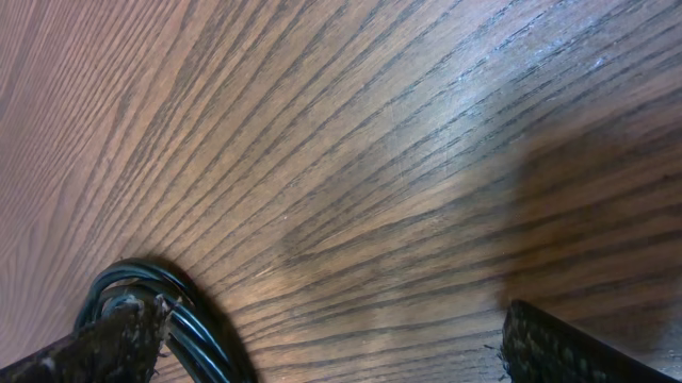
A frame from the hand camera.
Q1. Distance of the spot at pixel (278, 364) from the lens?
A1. Approximately 161 millimetres.

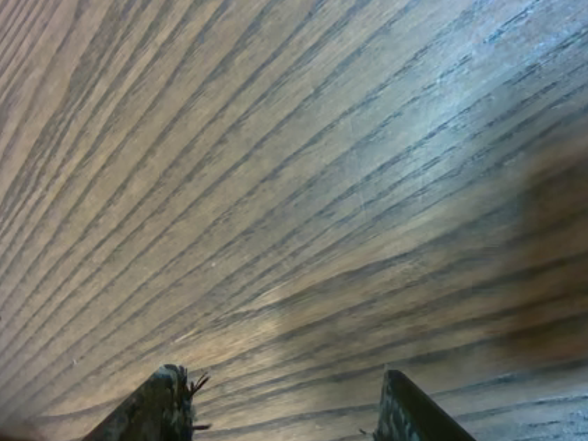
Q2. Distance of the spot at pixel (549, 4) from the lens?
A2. Approximately 89 millimetres.

